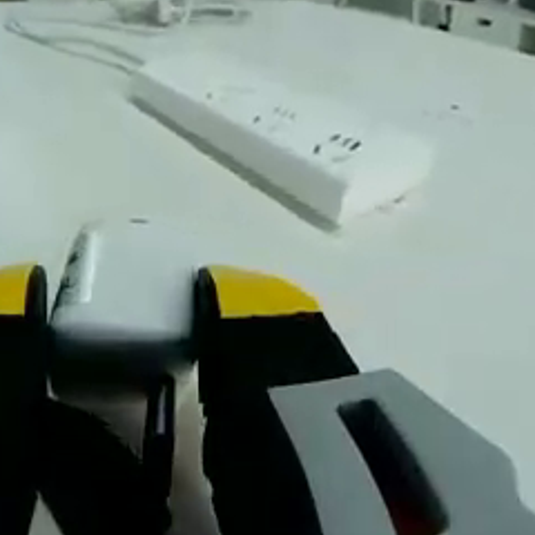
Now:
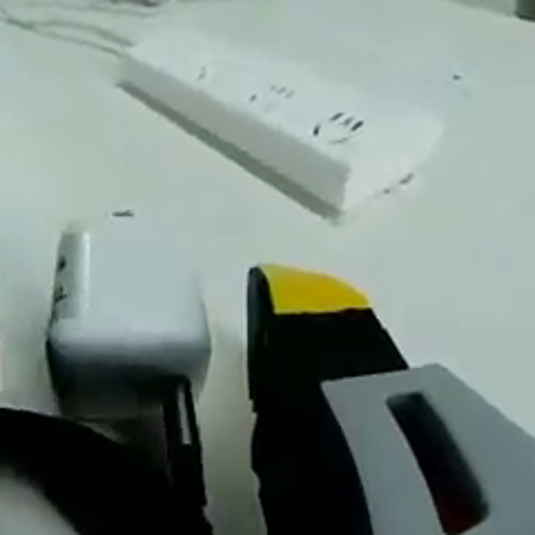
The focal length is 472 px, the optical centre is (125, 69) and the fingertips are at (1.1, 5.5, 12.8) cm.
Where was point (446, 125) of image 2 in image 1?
[442, 150]
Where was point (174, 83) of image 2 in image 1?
[183, 101]
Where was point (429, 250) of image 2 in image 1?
[418, 266]
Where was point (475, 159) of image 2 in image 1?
[468, 183]
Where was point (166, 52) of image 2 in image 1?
[175, 71]
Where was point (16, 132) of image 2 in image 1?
[26, 142]
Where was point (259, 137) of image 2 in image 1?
[262, 154]
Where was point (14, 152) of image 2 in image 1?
[27, 160]
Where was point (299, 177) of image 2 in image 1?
[299, 192]
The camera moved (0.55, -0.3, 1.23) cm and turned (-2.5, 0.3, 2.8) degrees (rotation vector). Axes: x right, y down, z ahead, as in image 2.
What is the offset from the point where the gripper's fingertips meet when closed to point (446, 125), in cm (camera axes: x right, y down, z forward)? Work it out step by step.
Match in image 1: (442, 150)
Lens distortion: too large to triangulate
Estimated depth: about 26.0 cm
Right of the camera: about 21.5 cm
Down from the camera: about 3.8 cm
Offset = (right, down, depth) - fingertips = (21.5, 3.8, 26.0) - (1.1, 5.5, 12.8) = (20.4, -1.7, 13.2) cm
Would the fingertips close on that exact spot? no
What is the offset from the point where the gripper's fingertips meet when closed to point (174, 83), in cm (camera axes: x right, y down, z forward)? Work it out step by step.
Match in image 1: (183, 101)
Lens distortion: small
With the camera's turn undone = (183, 101) rotated by (2.5, -0.3, -2.8) degrees = (181, 78)
Disparity in x = 181 - 174 = 7 px, too small to triangulate
Estimated depth: about 29.2 cm
Right of the camera = (x - centre x) * depth / focal length = (174 - 125) * 29.2 / 472 = 3.0 cm
Down from the camera = (y - centre y) * depth / focal length = (83 - 69) * 29.2 / 472 = 0.9 cm
Offset = (right, down, depth) - fingertips = (3.0, 0.9, 29.2) - (1.1, 5.5, 12.8) = (1.9, -4.6, 16.4) cm
Would the fingertips close on that exact spot? no
